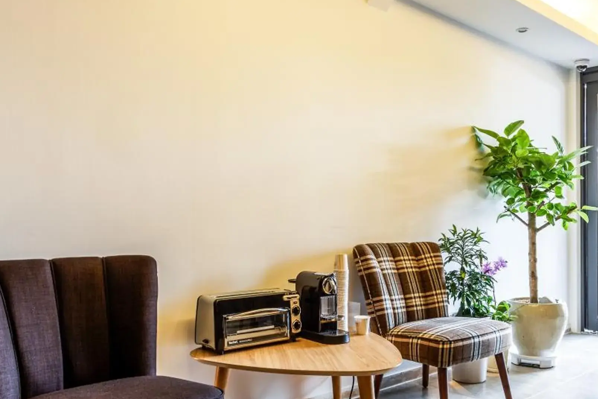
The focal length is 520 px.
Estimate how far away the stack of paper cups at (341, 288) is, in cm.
256.4
